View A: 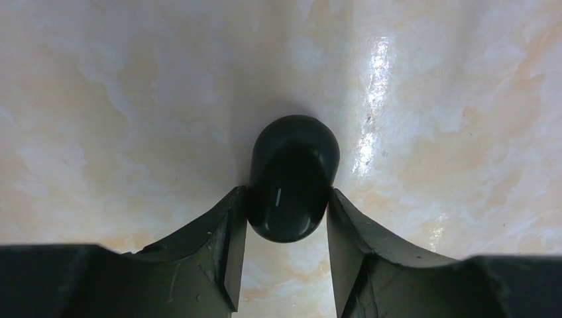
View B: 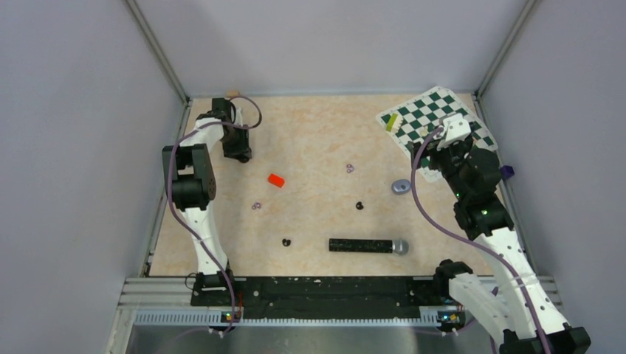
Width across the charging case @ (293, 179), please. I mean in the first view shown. Best guess: 3.7 centimeters.
